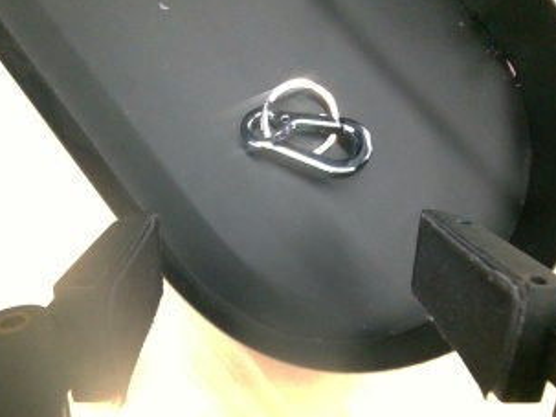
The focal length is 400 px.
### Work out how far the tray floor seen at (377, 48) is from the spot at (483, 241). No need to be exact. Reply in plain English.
Straight line: 104 mm.

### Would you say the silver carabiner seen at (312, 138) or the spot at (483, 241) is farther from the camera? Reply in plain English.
I'd go with the silver carabiner seen at (312, 138).

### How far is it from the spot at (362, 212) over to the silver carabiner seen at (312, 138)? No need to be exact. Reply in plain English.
~35 mm

